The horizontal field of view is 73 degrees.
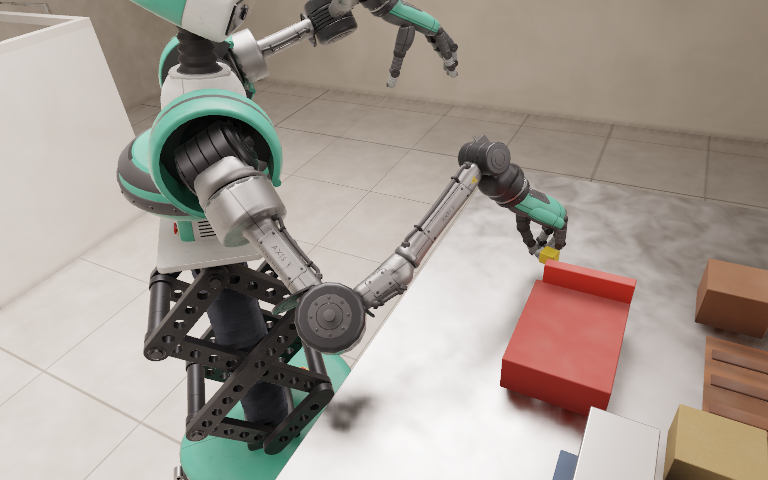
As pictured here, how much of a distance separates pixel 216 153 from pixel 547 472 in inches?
23.68

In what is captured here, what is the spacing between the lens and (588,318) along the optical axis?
757 mm

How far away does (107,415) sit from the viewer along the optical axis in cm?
185.2

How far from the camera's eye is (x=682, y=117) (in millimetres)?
3190

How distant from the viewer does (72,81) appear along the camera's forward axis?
242.0 cm

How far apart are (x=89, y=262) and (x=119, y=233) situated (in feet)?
0.815

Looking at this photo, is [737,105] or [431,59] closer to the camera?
[737,105]

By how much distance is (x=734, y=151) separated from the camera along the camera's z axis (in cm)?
301.2

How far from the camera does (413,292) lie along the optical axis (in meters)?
0.918

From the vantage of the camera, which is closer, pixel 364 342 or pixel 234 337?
pixel 234 337

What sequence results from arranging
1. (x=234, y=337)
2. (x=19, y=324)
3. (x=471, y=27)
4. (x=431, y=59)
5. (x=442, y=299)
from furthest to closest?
(x=431, y=59) → (x=471, y=27) → (x=19, y=324) → (x=234, y=337) → (x=442, y=299)

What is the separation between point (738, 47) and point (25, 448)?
3.774 m

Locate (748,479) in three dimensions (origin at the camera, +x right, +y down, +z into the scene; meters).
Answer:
(0.386, 0.254, 0.554)

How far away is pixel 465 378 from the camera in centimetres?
76.1

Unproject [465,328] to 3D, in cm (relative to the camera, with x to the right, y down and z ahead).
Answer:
(13.1, 14.2, 84.0)

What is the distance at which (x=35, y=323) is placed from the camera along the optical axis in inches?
89.43

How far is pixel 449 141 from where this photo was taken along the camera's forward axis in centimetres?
338.8

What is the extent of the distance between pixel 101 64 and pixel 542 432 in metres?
2.659

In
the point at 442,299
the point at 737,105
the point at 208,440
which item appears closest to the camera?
the point at 442,299

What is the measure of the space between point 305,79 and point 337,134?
3.417 ft

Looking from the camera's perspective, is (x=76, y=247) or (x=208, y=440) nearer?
(x=208, y=440)

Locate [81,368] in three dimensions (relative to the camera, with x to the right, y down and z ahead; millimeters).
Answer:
(-1180, 501, 2041)

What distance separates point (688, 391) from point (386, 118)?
10.678 ft
